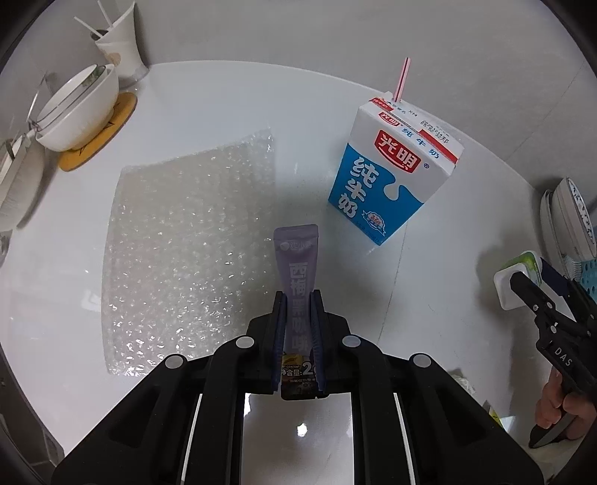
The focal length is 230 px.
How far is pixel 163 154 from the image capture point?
0.731 ft

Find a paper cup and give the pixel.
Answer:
[119,48]

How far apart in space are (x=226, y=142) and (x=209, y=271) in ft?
0.47

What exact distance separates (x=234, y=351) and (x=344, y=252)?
0.460 ft

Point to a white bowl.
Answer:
(78,112)

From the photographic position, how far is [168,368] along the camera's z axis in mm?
61

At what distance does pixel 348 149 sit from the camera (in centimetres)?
14.2

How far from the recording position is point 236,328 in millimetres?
169

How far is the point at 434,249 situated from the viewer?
0.654ft

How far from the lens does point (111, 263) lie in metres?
0.18

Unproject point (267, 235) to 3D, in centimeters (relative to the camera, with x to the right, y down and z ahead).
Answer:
(-2.5, -0.8, 19.5)

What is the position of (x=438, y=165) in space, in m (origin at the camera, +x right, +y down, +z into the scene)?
(0.075, -0.042, 0.100)

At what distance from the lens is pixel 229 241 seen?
19.2 centimetres

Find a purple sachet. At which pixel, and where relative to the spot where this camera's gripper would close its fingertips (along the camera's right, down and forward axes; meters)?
(296, 257), offset (0.001, -0.028, 0.007)

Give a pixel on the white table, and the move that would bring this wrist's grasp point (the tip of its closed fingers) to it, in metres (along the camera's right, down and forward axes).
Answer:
[209, 93], offset (-0.126, -0.255, 0.133)

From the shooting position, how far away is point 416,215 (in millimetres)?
211

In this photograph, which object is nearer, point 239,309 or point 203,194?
point 239,309

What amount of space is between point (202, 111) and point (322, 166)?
0.18 metres

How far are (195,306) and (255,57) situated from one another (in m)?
0.38

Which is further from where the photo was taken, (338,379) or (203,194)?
(203,194)

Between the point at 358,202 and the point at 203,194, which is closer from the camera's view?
the point at 358,202
